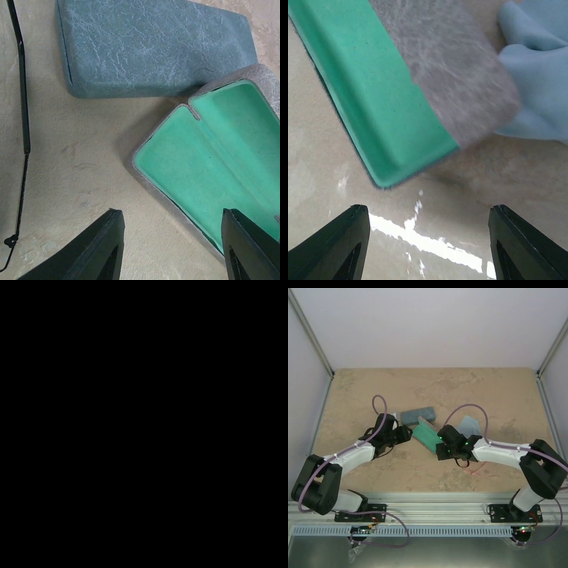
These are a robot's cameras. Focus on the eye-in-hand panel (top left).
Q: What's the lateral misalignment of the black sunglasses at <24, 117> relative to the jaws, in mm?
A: left by 84 millimetres
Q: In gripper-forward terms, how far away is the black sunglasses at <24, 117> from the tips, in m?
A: 0.049 metres
